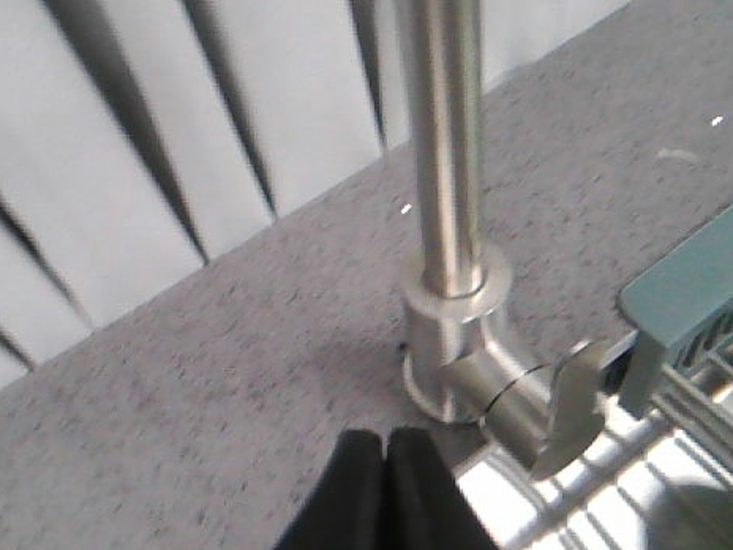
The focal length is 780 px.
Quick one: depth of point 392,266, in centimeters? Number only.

41.6

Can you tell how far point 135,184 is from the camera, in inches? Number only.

14.1

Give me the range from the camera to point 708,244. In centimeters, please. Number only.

39.9

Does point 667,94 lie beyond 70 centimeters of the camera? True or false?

false

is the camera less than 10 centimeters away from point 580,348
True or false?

false

